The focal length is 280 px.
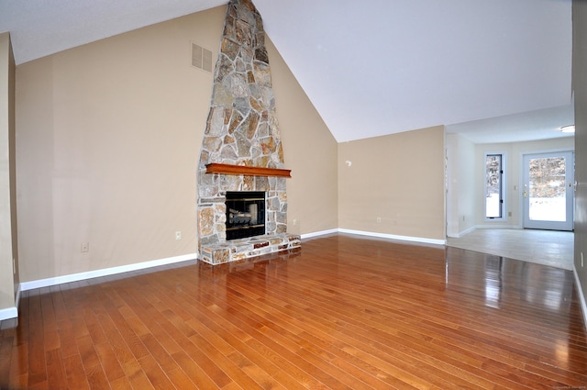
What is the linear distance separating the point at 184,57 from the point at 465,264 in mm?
5164

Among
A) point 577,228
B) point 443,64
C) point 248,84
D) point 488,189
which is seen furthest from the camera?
point 488,189

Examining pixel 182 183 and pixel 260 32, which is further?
pixel 260 32

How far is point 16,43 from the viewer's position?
8.56ft

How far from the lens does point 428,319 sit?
2.40 meters

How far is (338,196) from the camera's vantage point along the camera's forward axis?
23.6 ft

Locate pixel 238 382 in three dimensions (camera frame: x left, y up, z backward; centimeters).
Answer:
(32, -108, -164)

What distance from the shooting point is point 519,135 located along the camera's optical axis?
6.61 m

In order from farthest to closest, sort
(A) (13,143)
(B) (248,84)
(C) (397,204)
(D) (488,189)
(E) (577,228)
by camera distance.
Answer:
1. (D) (488,189)
2. (C) (397,204)
3. (B) (248,84)
4. (E) (577,228)
5. (A) (13,143)

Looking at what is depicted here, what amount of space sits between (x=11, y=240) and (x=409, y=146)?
6.16 meters

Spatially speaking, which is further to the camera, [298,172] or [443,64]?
[298,172]

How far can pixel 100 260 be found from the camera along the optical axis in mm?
3600

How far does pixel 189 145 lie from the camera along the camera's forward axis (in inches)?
174

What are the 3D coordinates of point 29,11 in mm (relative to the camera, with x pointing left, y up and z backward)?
(2040, 1419, -2203)

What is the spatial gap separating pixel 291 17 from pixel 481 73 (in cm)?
313

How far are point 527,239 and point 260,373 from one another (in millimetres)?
6876

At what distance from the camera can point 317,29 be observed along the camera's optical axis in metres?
4.71

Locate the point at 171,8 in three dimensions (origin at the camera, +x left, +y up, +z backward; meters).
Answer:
(1.58, 2.41, -3.69)

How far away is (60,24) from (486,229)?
9008mm

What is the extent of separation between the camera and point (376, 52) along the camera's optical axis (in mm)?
4512

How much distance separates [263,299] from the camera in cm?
287

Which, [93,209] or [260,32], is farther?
[260,32]

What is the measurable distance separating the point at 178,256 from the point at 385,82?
447cm
